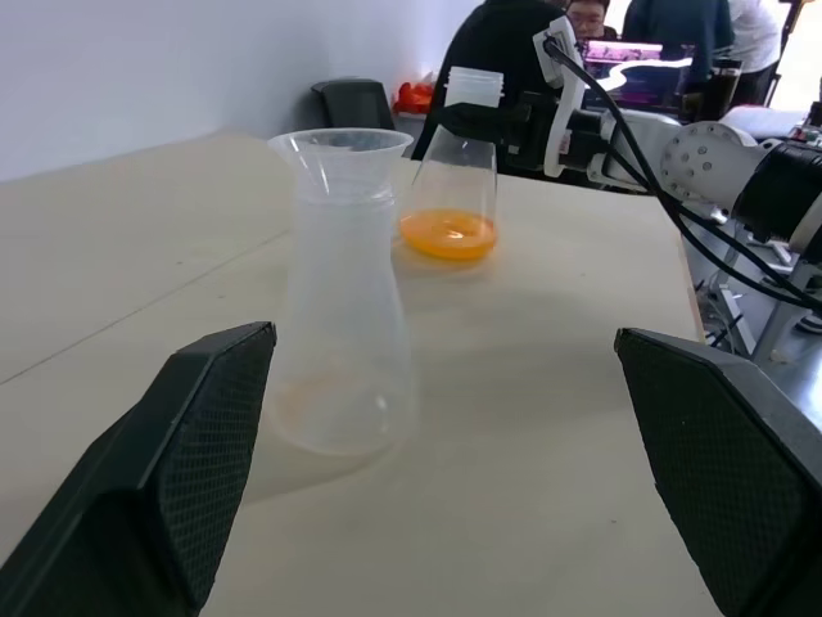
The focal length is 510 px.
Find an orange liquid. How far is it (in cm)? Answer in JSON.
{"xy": [446, 234], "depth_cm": 42.2}
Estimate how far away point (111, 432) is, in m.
0.062
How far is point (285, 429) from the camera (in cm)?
25.1
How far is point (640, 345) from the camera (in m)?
0.095
